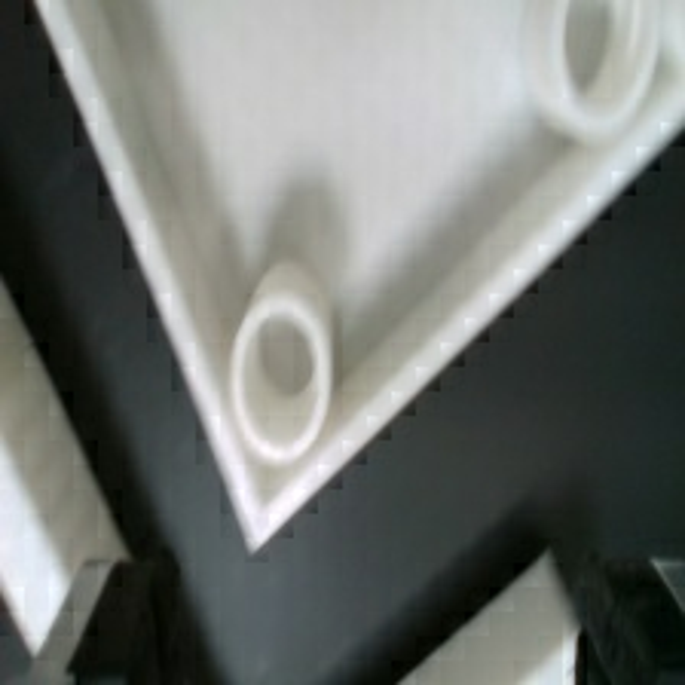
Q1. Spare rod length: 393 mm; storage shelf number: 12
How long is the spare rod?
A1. The spare rod is 393 mm long.

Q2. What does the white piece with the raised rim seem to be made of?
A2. Smooth white plastic, it seems

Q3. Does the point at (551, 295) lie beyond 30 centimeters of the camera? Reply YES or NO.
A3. NO

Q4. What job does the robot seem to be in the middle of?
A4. It seems to be assembling a small piece of furniture or a similar object from white parts.

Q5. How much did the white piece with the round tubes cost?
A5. I can't tell its price from the photo.

